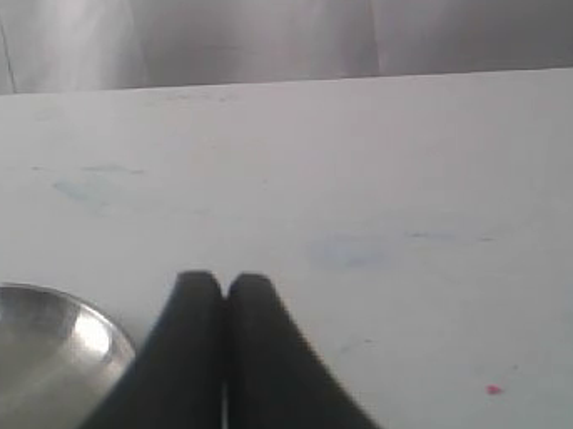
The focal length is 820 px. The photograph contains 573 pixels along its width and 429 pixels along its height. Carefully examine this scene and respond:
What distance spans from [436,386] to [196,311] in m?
0.30

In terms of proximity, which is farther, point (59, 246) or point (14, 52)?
point (14, 52)

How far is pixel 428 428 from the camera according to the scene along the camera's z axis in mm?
369

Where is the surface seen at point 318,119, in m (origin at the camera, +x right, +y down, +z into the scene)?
(0.025, -0.074, 0.638)

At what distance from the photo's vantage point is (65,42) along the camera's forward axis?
0.83 metres

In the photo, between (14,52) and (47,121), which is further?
(14,52)

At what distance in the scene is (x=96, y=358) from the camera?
1.385 feet

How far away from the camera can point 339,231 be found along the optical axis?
1.649ft

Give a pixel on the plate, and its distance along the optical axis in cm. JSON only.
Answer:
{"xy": [25, 343], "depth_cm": 43.7}

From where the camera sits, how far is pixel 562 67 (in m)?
0.67

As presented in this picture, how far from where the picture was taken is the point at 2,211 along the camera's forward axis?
582 mm

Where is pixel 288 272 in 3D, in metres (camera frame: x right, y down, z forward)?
(0.001, 0.033, 0.473)

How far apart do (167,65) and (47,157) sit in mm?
214

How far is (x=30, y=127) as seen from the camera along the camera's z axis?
70.5cm

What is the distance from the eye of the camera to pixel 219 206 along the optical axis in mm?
545

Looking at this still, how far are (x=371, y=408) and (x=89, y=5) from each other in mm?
567

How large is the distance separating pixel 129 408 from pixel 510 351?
13.46 inches
